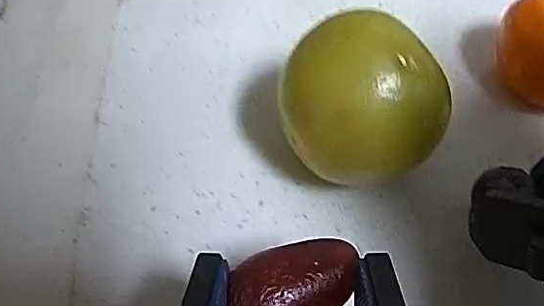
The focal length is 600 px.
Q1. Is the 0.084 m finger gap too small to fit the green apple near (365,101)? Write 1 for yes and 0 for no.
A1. 0

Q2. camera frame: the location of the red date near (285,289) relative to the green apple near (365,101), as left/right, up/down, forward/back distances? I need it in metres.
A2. Left: 0.020 m, down: 0.039 m, back: 0.029 m

